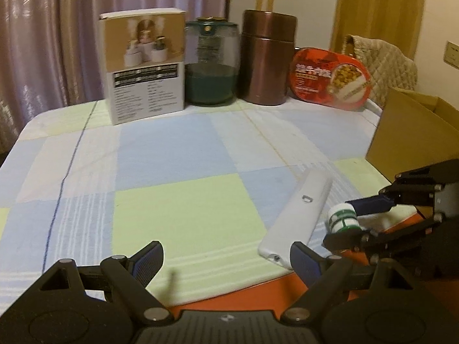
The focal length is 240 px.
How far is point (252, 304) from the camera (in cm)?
17.3
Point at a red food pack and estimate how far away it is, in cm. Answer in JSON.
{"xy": [326, 78], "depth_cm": 47.3}
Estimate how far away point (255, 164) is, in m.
0.308
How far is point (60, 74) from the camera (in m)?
0.911
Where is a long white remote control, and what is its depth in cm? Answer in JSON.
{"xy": [295, 223], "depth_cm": 22.5}
